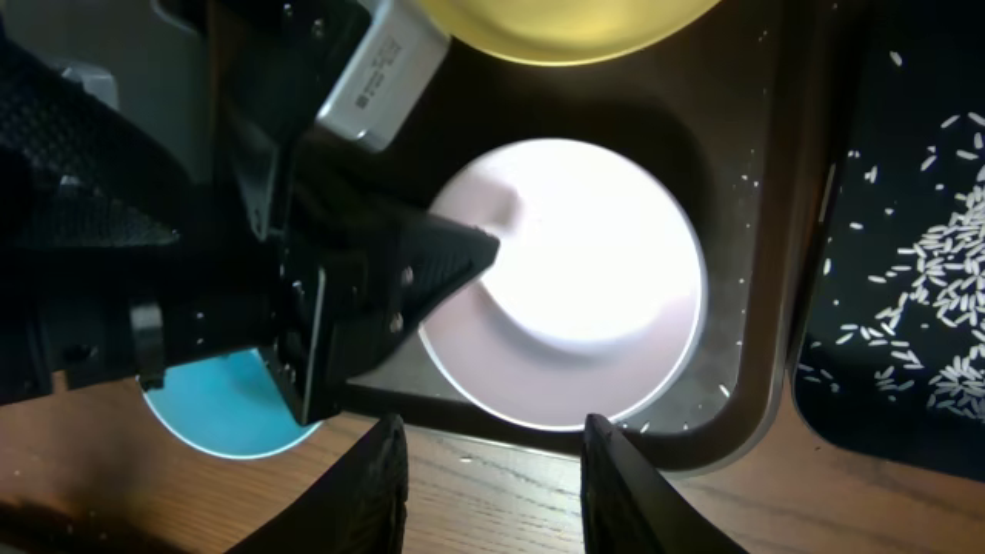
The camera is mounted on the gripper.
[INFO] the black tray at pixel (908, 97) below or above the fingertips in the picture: above
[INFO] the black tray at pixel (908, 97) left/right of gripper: right
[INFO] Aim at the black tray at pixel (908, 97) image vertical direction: up
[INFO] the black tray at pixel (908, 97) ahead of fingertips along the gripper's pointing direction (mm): 137
